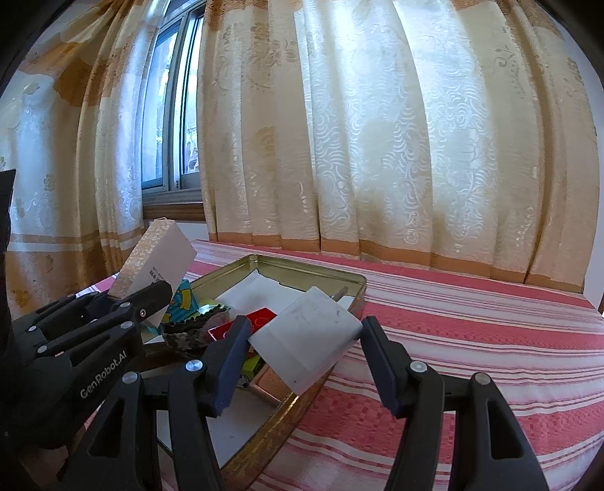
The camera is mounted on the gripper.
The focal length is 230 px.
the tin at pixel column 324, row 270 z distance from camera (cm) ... 33.6
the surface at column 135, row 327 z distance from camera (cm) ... 8.4
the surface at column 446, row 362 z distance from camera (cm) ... 20.5
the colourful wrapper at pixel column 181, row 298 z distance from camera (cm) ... 22.8
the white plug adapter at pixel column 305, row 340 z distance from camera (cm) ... 10.3
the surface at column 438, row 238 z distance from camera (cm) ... 42.4
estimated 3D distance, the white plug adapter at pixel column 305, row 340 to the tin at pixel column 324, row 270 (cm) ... 23.5
